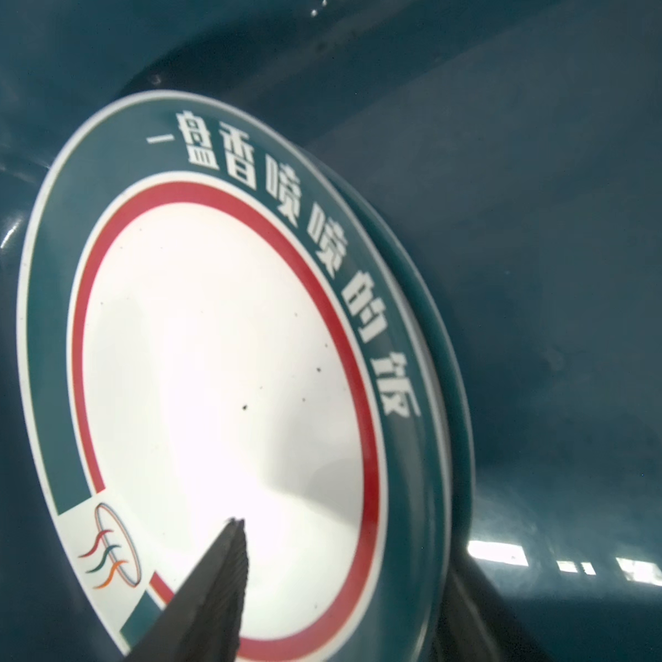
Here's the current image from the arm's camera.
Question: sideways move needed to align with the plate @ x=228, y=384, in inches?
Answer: left: 1.4 inches

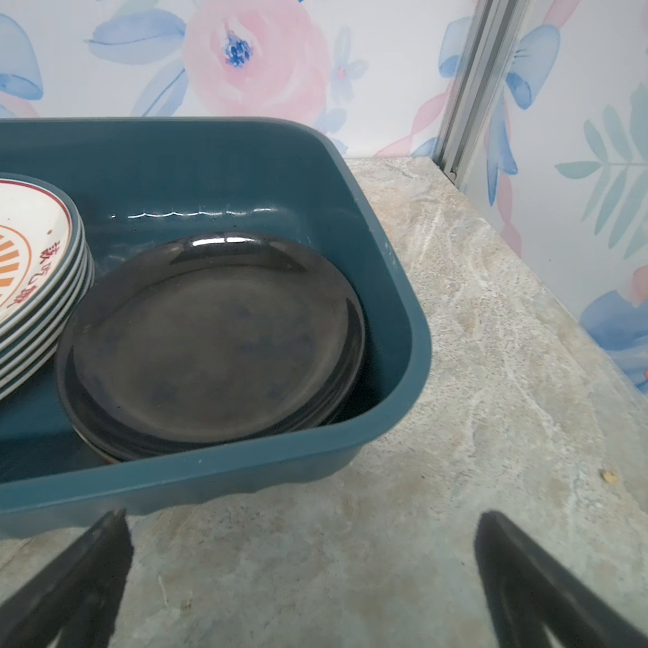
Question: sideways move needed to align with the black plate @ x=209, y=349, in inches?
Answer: left: 2.1 inches

